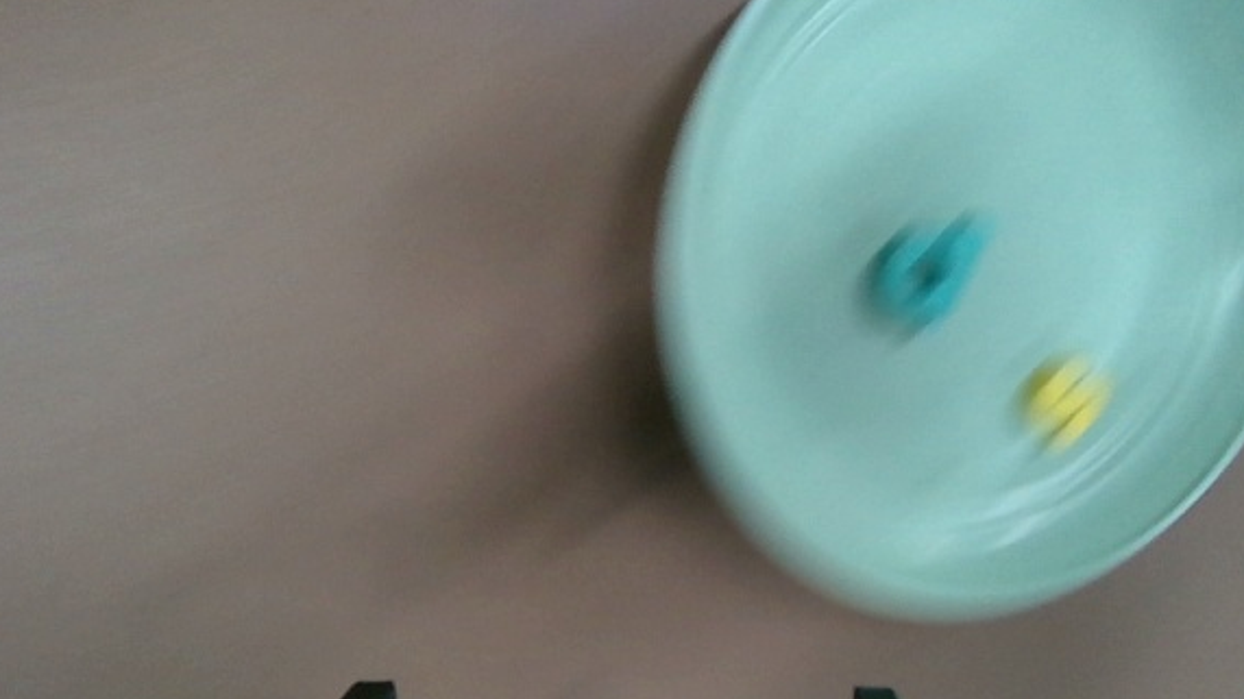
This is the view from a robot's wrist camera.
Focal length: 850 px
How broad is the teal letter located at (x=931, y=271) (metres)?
0.025

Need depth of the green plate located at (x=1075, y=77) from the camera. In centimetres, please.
23.1

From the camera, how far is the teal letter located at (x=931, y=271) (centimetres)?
23.1

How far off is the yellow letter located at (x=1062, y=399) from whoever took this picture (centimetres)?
25.6

